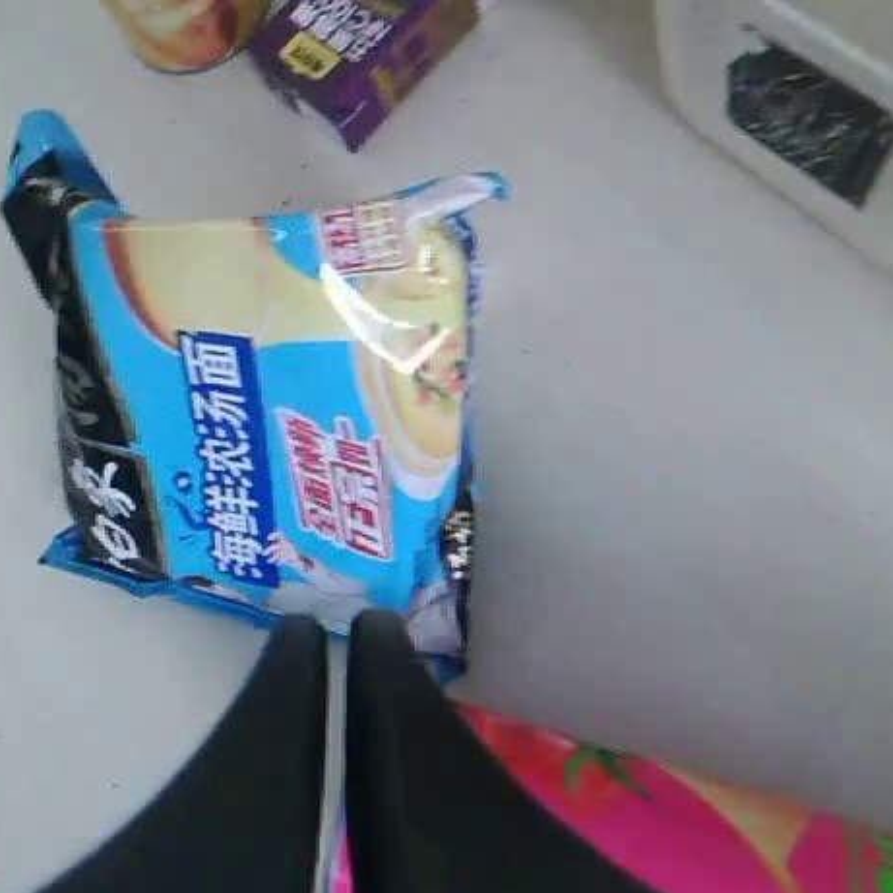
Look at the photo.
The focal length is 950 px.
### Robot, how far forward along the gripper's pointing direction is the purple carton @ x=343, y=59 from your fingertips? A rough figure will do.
About 0.27 m

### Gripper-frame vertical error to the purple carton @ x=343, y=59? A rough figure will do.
Up: 0.07 m

